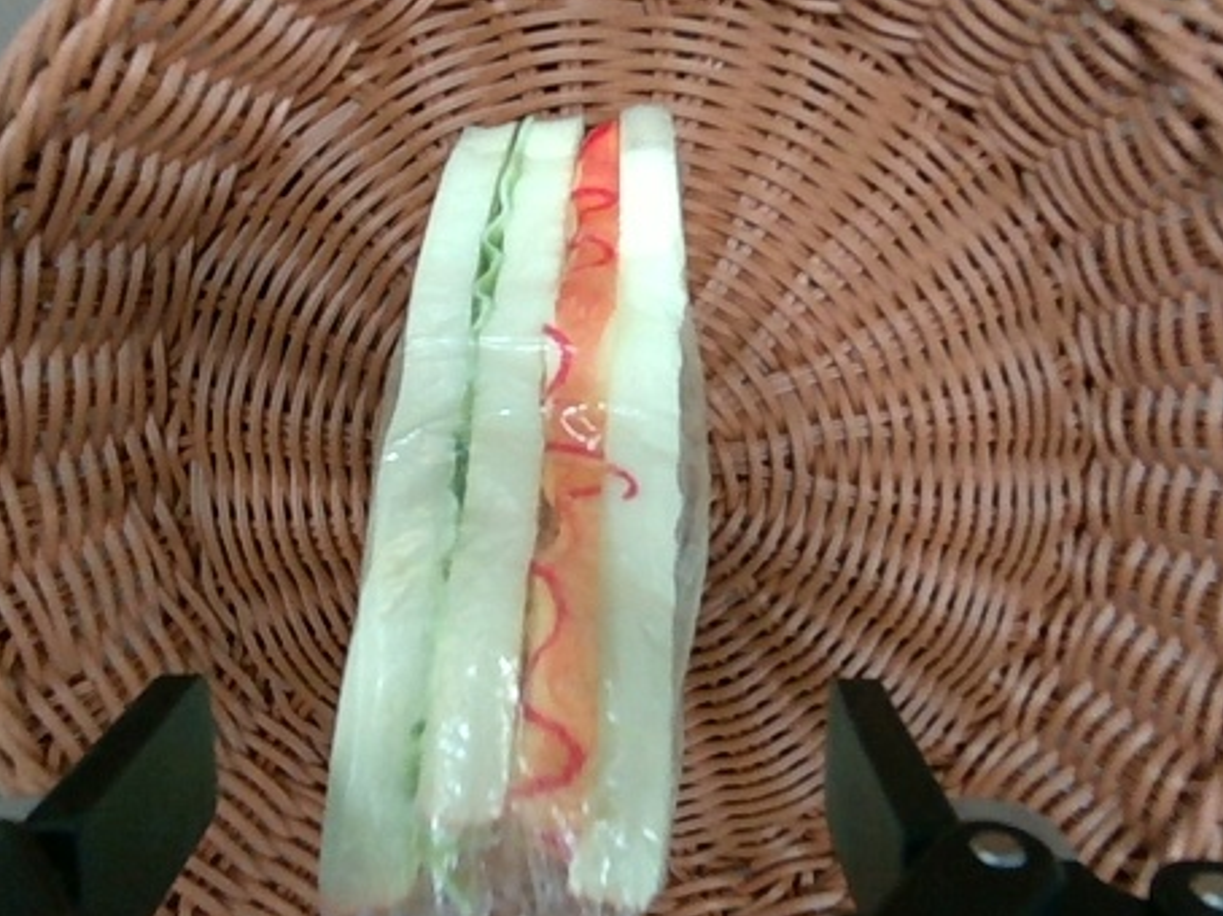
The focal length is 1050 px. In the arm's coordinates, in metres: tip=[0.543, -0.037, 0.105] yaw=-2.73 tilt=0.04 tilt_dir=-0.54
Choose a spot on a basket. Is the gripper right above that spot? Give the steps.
Basket: at (1043, 356)
Spot straight below the gripper: (527, 693)
Offset right in the image: about 0.113 m
Offset up in the image: about 0.041 m
Image right, in the arm's axes = (cos(yaw), sin(yaw)) = (cos(-2.73), sin(-2.73)) = (-0.916, -0.400)
Image up, in the arm's axes = (-sin(yaw), cos(yaw)) = (0.400, -0.916)
Move = offset right * image right + offset up * image up = 0.113 * (-0.916, -0.400) + 0.041 * (0.400, -0.916) = (-0.087, -0.083) m
Target = tip + move = (0.543, -0.037) + (-0.087, -0.083) = (0.456, -0.120) m
Distance to move = sqrt((-0.087)^2 + (-0.083)^2) = 0.120 m
Lined up (within 0.02 m)? 0.120 >= 0.02, so no
